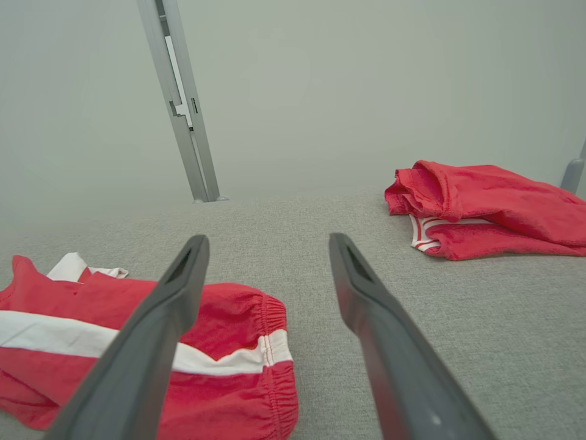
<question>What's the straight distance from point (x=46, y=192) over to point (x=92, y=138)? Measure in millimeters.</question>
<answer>236 mm</answer>
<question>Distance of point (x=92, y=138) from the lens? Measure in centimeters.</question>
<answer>71.7 cm</answer>
